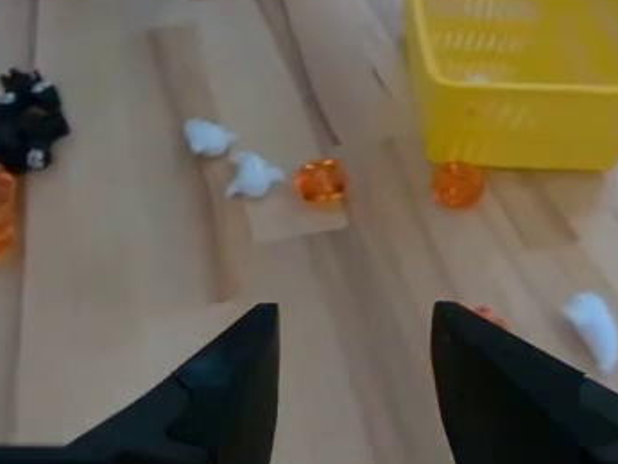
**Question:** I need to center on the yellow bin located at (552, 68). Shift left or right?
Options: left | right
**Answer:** right

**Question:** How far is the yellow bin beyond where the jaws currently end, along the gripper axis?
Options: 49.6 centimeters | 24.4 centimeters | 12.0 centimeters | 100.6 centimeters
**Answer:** 24.4 centimeters

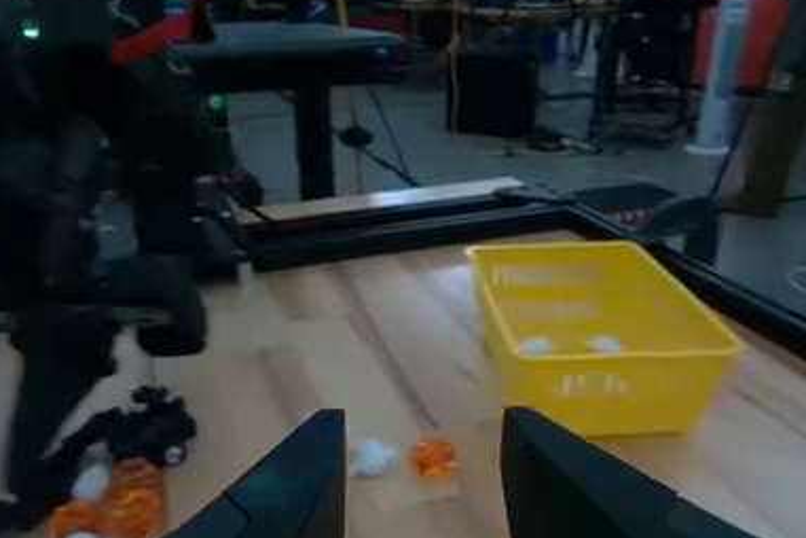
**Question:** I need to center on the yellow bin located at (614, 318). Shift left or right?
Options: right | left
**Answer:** right

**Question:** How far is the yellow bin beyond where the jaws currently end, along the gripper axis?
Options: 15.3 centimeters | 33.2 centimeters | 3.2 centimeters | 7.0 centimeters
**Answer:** 33.2 centimeters

